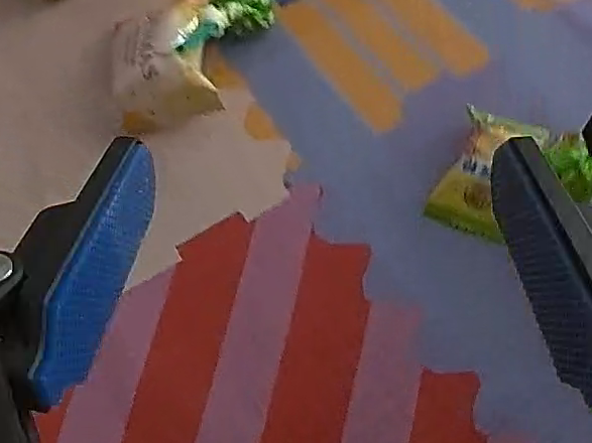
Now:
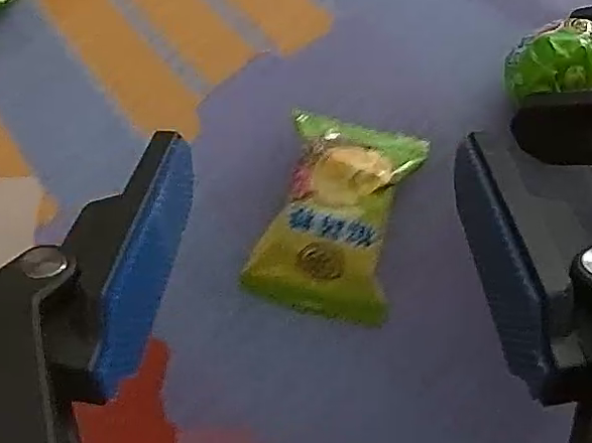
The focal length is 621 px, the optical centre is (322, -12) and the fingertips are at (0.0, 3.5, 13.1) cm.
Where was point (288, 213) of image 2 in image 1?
[462, 162]
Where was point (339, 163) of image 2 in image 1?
[495, 135]
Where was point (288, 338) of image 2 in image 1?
[450, 247]
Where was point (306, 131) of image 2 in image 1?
[475, 115]
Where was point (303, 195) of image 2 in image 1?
[472, 151]
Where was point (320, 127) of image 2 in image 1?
[483, 114]
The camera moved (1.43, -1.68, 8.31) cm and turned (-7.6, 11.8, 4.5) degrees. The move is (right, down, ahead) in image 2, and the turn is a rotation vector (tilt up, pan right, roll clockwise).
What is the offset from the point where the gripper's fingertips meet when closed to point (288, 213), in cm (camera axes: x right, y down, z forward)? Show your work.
In image 1: (462, 162)
Lens distortion: small
Without the rotation = (462, 162) rotated by (7.6, -11.8, -4.5) degrees = (339, 66)
Shift in y = 66 − 213 = -147 px
Pixels from centre = 66 − (-12) = 78 px
Depth = (focal length × move down − pixels from centre × move ahead) ÷ shift = (621 × (-1.68) − 78 × 8.31) ÷ (-147) = (-1043.28 − 648.18) ÷ (-147) = -1691.46 ÷ (-147) = 11.5 cm
Right of the camera ≈ -0.6 cm
Down from the camera ≈ 4.4 cm
Offset = (right, down, depth) − fingertips = (-0.6, 4.4, 11.5) − (0.0, 3.5, 13.1) = (-0.6, 0.9, -1.6) cm
Between the fingers? yes
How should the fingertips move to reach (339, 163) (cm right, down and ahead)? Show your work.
In image 1: (495, 135)
Lens distortion: small
Without the rotation = (495, 135) rotated by (7.6, -11.8, -4.5) degrees = (368, 38)
Shift in y = 38 − 163 = -125 px
Pixels from centre = 38 − (-12) = 50 px
Depth = (focal length × move down − pixels from centre × move ahead) ÷ shift = (621 × (-1.68) − 50 × 8.31) ÷ (-125) = (-1043.28 − 415.5) ÷ (-125) = -1458.78 ÷ (-125) = 11.7 cm
Right of the camera = (x − centre x) × depth ÷ focal length = (339 − 322) × 11.7 ÷ 621 = 0.3 cm
Down from the camera = (y − centre y) × depth ÷ focal length = (163 − (-12)) × 11.7 ÷ 621 = 3.3 cm
Offset = (right, down, depth) − fingertips = (0.3, 3.3, 11.7) − (0.0, 3.5, 13.1) = (0.3, -0.2, -1.4) cm
Between the fingers? yes
